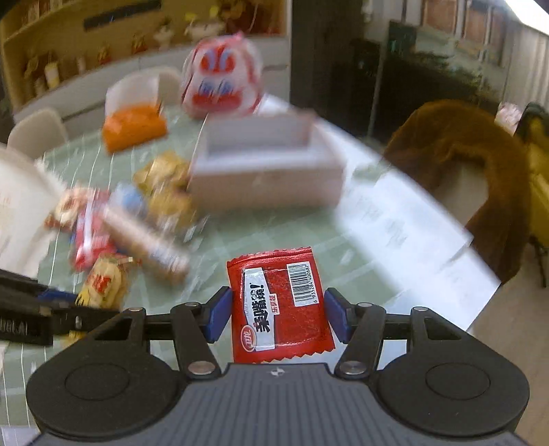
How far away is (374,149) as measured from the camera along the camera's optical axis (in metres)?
2.148

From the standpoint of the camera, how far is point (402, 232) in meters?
0.307

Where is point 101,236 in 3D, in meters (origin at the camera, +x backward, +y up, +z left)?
(-0.281, -0.016, 0.225)

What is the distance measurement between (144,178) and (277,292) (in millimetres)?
335

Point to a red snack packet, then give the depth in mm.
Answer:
(275, 306), 114 mm

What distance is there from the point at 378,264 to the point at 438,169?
473 millimetres

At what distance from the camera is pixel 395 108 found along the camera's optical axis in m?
1.932

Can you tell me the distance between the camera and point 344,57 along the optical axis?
7.108 ft

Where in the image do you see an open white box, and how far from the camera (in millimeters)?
(268,185), 318 millimeters

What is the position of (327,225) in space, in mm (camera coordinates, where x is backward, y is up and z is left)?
(-318, -2, -67)

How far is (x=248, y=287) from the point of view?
0.117 m

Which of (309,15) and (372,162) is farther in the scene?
(309,15)

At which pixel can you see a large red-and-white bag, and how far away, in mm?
(221, 82), 530 mm

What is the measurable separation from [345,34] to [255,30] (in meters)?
1.300

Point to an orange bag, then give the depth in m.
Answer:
(133, 127), 0.486 m

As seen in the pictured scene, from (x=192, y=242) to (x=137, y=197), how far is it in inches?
5.16

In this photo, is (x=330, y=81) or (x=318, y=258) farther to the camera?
(x=330, y=81)

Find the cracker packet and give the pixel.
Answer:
[103, 285]

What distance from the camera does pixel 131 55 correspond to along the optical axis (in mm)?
1091

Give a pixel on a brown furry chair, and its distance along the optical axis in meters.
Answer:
(464, 154), 0.497 meters

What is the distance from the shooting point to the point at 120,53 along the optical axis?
106.7 cm

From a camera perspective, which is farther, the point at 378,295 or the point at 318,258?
the point at 318,258

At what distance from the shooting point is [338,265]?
10.69 inches
